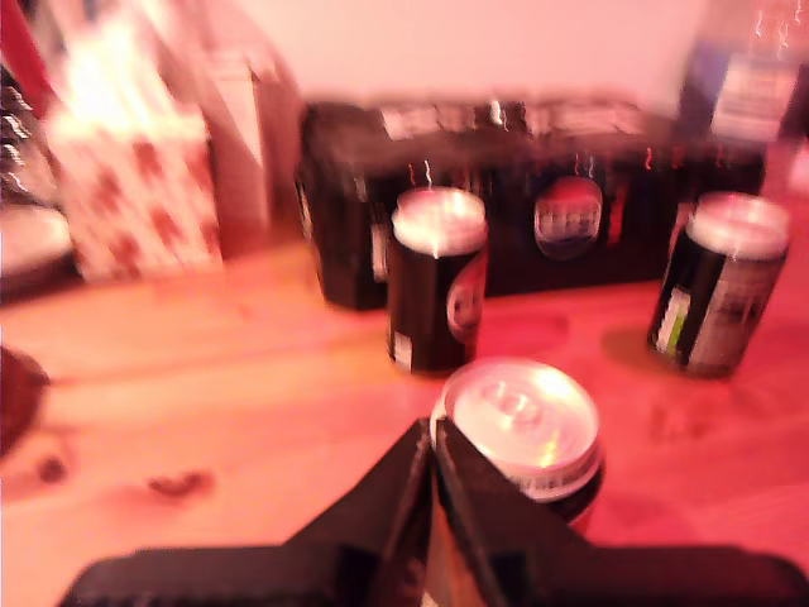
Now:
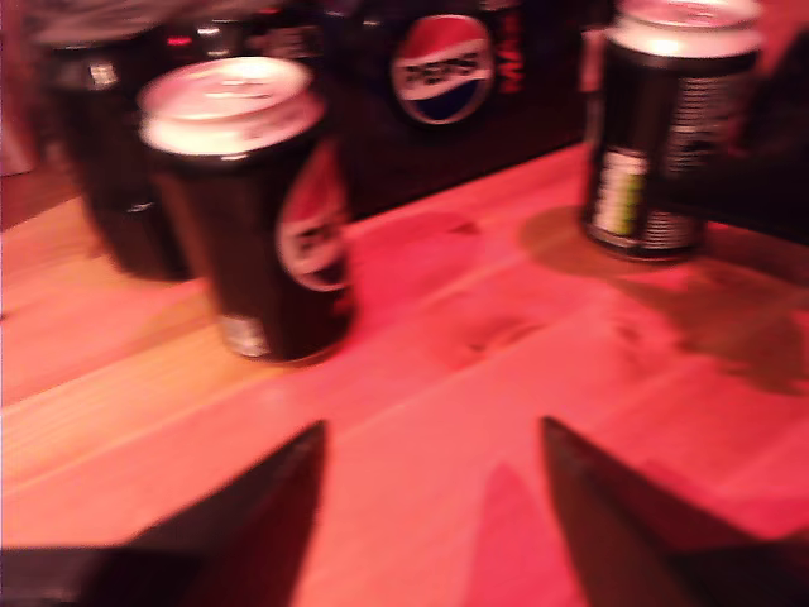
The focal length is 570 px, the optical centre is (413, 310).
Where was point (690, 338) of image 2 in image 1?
[708, 428]
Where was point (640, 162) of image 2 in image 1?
[691, 301]
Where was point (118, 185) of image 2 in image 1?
[347, 246]
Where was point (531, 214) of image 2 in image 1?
[612, 322]
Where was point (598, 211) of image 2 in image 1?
[659, 329]
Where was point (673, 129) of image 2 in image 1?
[715, 284]
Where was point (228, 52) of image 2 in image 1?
[434, 182]
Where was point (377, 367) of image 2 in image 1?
hidden
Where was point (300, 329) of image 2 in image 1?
[440, 357]
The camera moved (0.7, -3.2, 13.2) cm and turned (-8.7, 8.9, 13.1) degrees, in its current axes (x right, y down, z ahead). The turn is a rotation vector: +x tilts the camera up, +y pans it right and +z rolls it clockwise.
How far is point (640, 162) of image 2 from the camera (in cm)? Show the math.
In image 1: (691, 301)
Lens distortion: small
Without the rotation = (691, 301) rotated by (8.7, -8.9, -13.1) degrees = (575, 166)
Shift in x = 575 - 640 = -65 px
Pixels from centre = 575 - 413 = 162 px
Depth = (focal length * move right - pixels from centre * move ahead) / shift = (570 * 0.7 - 162 * 13.2) / (-65) = (399 - 2138.4) / (-65) = -1739.4 / (-65) = 26.8 cm
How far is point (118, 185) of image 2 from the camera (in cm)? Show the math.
In image 1: (347, 246)
Lens distortion: small
Without the rotation = (347, 246) rotated by (8.7, -8.9, -13.1) degrees = (228, 181)
Shift in x = 228 - 118 = 110 px
Pixels from centre = 228 - 413 = -185 px
Depth = (focal length * move right - pixels from centre * move ahead) / shift = (570 * 0.7 - (-185) * 13.2) / 110 = (399 - (-2442)) / 110 = 2841 / 110 = 25.8 cm
